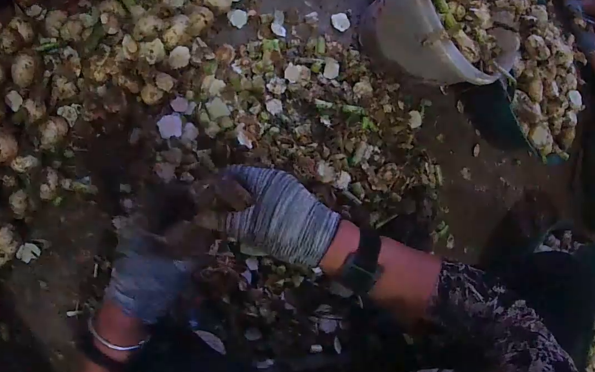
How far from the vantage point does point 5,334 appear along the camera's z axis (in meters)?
0.428

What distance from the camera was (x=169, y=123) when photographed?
539 millimetres

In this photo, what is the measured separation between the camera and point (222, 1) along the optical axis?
0.539 metres

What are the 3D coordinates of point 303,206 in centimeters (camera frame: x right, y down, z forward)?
(0.6, 1.8, 30.7)

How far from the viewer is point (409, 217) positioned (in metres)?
0.710

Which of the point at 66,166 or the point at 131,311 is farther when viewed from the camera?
the point at 66,166

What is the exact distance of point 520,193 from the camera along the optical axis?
92.7 centimetres

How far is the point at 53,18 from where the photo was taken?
394mm

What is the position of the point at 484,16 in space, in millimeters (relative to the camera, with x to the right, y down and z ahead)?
(348, -284, 484)

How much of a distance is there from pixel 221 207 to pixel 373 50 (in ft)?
1.629

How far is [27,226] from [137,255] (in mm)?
367

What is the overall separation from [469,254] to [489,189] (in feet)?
0.598

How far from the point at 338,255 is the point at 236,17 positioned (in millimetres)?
494

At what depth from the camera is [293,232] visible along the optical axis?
0.979ft

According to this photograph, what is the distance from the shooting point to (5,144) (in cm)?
34.4

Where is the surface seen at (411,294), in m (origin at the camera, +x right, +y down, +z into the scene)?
(0.108, 0.098, 0.292)

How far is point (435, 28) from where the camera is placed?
467mm

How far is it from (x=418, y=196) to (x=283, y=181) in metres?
0.485

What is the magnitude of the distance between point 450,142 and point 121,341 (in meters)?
0.800
